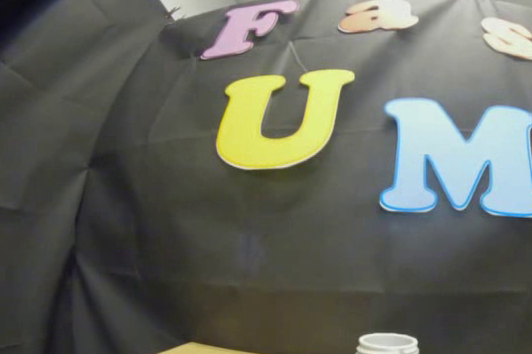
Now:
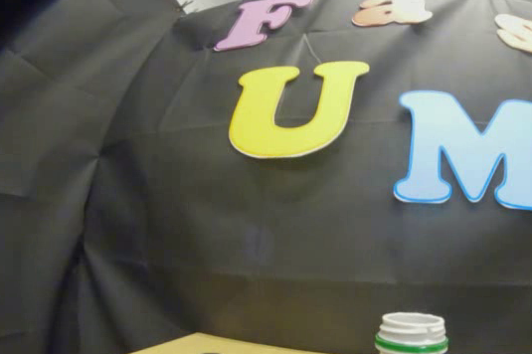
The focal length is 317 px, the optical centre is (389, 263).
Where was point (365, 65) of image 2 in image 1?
[350, 73]
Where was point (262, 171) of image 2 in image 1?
[249, 181]
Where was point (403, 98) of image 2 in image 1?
[388, 106]
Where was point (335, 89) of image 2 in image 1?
[321, 99]
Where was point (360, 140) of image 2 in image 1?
[346, 149]
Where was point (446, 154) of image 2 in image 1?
[432, 162]
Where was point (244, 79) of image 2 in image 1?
[230, 88]
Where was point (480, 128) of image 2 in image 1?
[466, 135]
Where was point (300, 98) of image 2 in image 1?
[286, 108]
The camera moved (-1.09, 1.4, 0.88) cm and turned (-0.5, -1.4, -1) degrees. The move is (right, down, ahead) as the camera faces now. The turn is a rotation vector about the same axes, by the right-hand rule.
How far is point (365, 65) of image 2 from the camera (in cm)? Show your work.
Same point in image 1: (350, 73)
Lens distortion: too large to triangulate
Depth ≈ 63.2 cm
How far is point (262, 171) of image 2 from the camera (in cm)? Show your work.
Same point in image 1: (249, 181)
Lens distortion: too large to triangulate
Depth ≈ 64.6 cm
